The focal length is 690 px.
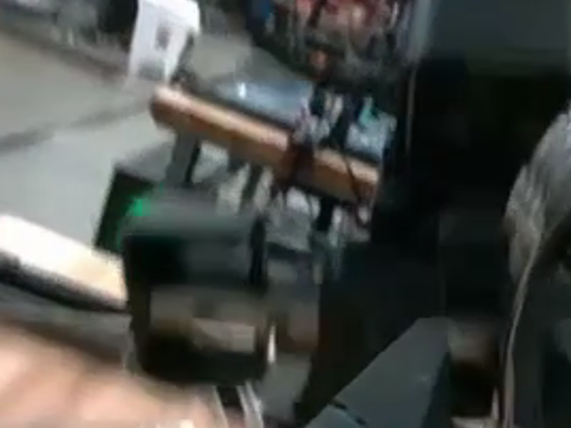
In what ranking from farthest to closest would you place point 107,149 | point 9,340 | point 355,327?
point 107,149, point 9,340, point 355,327

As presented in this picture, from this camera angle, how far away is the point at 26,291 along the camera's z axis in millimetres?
684

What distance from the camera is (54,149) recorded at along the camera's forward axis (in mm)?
3592

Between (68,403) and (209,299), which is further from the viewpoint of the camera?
(68,403)

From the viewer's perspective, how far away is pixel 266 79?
219.9 cm

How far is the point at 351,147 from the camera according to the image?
68.04 inches

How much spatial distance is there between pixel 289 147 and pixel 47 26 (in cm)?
446.3

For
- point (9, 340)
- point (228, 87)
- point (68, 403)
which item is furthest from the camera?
point (228, 87)

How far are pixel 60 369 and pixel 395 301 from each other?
0.499 metres

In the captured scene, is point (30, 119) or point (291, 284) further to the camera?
point (30, 119)

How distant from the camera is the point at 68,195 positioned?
316.3cm

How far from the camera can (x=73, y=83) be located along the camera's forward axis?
4.714 m

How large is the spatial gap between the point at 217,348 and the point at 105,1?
226.93 inches

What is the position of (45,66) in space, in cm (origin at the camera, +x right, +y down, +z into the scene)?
(-148.8, -94.3, 484.2)

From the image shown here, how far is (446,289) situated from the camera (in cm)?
18.0

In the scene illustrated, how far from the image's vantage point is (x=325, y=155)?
65.49 inches

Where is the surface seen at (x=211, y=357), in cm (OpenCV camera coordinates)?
(-2.0, 4.2, 20.9)

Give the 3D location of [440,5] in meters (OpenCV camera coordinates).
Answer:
(0.041, -0.055, 0.177)

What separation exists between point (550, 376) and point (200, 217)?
0.397ft

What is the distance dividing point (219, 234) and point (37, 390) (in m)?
0.445

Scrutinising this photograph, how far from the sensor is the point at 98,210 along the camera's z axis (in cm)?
311.2

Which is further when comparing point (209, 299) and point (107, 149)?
point (107, 149)

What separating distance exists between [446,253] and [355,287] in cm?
2.9
